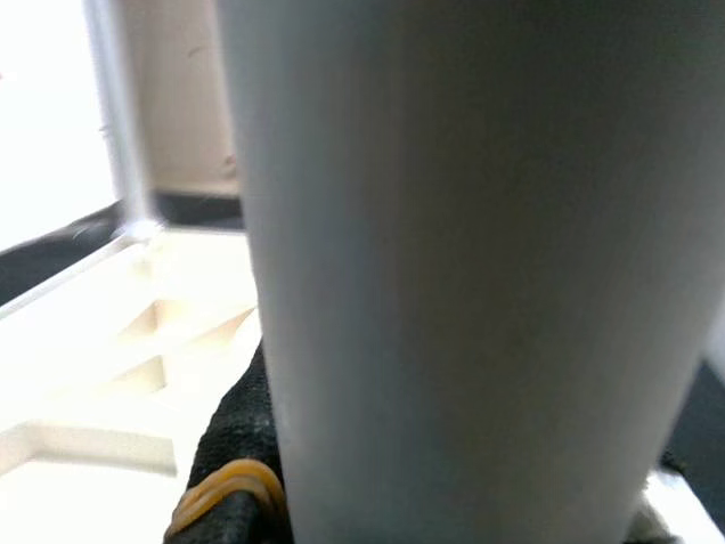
70cm — is the spot at pixel (x=71, y=472) closer than that to the camera? Answer yes or no. Answer: yes
What's the camera's distance to the spot at pixel (x=666, y=210)? Use a full sentence. Answer: From where the picture was taken, the spot at pixel (x=666, y=210) is about 4cm away.
What depth does the camera see the spot at pixel (x=343, y=58) at? Use a full sentence. Answer: The z-distance from the camera to the spot at pixel (x=343, y=58) is 4cm.
how far away is the spot at pixel (x=319, y=343) from the camera in this shot
Use a full sentence. Answer: Along the camera's viewing axis, the spot at pixel (x=319, y=343) is 5cm out.
Please report the distance between the lens and the spot at pixel (x=359, y=88). Use a full sentence. Answer: Measured from the camera, the spot at pixel (x=359, y=88) is 4cm away.
